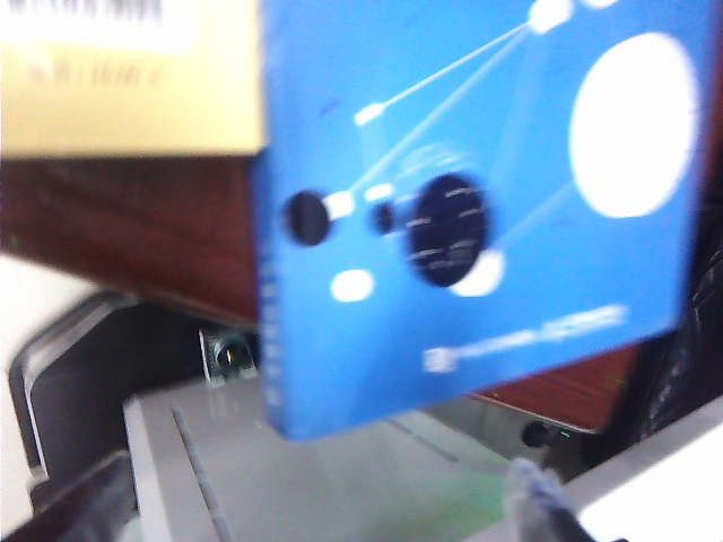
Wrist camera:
**Depth of the blue book seen at x=475, y=203 from the viewer (cm)? No need to be exact. Format: JSON**
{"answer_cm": 14}

**How far is it from the blue book seen at x=475, y=203 over to the surface at x=484, y=18 (cm)? No need to be exact. Format: JSON**
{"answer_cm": 5}

**depth of the surface at x=630, y=246
In cm, please. No need to be exact. Format: JSON**
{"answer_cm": 18}

**What is the true 3D distance from the surface at x=630, y=246 to the surface at x=109, y=61 (cm)? No need to be exact. Format: JSON**
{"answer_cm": 17}

**Going by depth from the camera, is the surface at x=484, y=18 the nearer one relative to the surface at x=144, y=128? Format: JSON**
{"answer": false}

